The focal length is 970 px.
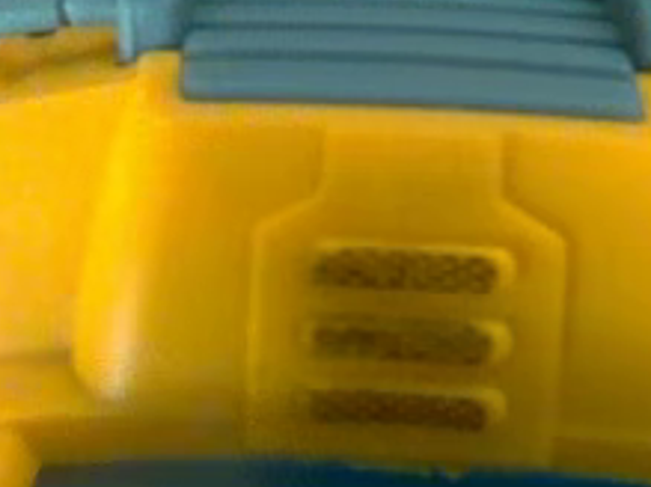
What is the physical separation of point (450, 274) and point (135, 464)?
27 mm

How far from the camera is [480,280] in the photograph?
0.070m

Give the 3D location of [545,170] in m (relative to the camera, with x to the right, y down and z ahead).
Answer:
(0.016, -0.005, 0.071)

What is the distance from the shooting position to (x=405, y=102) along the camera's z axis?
7.3cm

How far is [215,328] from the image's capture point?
0.071 m

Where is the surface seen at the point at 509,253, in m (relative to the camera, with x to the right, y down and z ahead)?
(0.013, 0.001, 0.070)

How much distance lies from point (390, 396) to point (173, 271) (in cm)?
1.8

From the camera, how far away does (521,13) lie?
0.083 m

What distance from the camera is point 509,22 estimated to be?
8.1 cm

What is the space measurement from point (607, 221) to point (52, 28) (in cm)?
5.2

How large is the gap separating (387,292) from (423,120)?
0.043ft

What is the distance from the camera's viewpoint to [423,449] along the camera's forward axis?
7.1 cm

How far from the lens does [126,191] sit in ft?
0.238

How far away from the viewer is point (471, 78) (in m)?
0.075

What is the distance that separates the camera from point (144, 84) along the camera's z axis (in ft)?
0.247

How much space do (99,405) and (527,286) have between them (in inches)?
1.27

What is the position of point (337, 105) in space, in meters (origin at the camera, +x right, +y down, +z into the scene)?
(0.001, -0.011, 0.073)
